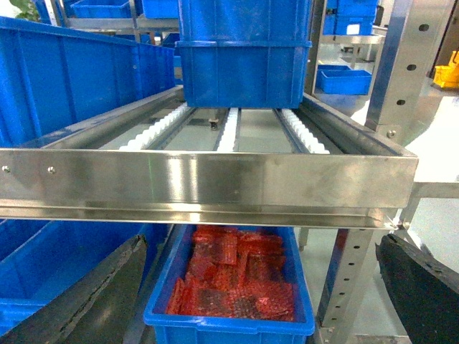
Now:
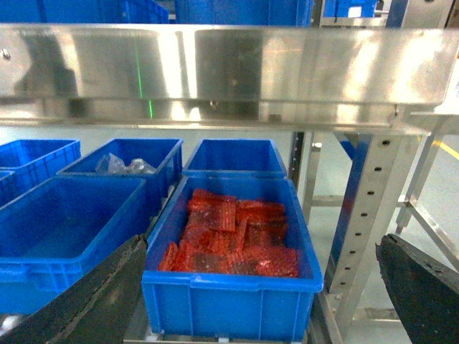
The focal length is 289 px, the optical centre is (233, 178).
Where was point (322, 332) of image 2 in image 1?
out of view
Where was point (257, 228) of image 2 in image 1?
[256, 260]
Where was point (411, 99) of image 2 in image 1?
[380, 204]
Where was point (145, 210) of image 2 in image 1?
[152, 240]
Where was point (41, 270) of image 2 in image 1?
hidden
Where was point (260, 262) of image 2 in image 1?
[259, 299]
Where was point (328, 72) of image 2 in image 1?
[311, 185]
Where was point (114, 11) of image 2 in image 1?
[126, 67]
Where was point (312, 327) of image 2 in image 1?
out of view
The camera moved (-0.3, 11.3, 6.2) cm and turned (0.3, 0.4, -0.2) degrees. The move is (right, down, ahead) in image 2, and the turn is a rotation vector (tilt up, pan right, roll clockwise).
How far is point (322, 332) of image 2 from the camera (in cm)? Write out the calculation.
In image 1: out of view, so can't triangulate
Depth by eye: about 59.4 cm
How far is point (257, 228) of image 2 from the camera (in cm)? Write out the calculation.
In image 1: (256, 260)
Lens distortion: small
Corrected for the turn = (256, 260) rotated by (-0.3, -0.4, 0.2) degrees = (254, 262)
Shift in y = 262 - 228 = 34 px
Pixels from centre = 262 - 178 = 84 px
Depth = (focal length * move down - pixels from centre * move ahead) / shift = (289 * 11.3 - 84 * 6.2) / 34 = (3265.7 - 520.8) / 34 = 2744.9 / 34 = 80.7 cm
